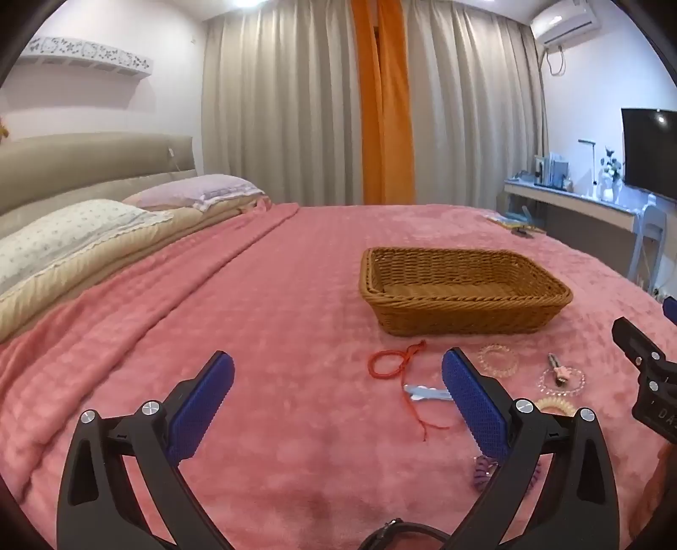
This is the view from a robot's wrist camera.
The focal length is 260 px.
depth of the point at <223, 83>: 165.3 centimetres
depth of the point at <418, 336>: 29.6 centimetres
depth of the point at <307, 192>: 203.0 centimetres
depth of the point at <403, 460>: 15.2 centimetres
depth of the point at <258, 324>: 33.9 centimetres
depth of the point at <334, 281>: 46.5 centimetres
